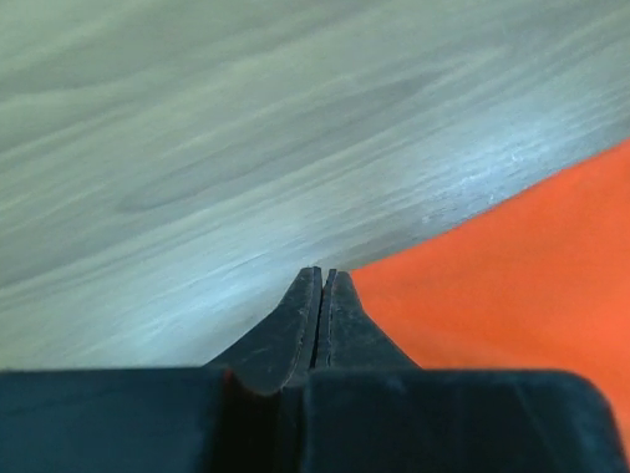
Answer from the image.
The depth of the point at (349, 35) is 227 mm.
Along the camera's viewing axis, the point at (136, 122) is 233 mm out.
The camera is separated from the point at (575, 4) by 218 mm.
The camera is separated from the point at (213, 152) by 228 mm.
